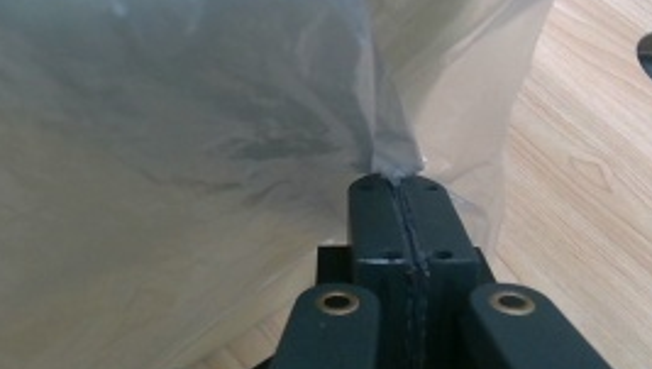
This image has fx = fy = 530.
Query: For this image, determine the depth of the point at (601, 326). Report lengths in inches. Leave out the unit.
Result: 7.3
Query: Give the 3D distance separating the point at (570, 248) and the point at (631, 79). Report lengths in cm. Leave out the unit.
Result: 10.7
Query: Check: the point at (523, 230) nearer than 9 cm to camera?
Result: No
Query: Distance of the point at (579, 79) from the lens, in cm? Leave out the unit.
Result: 24.9
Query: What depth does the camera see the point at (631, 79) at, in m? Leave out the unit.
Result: 0.253
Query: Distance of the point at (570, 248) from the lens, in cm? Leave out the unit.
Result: 20.1
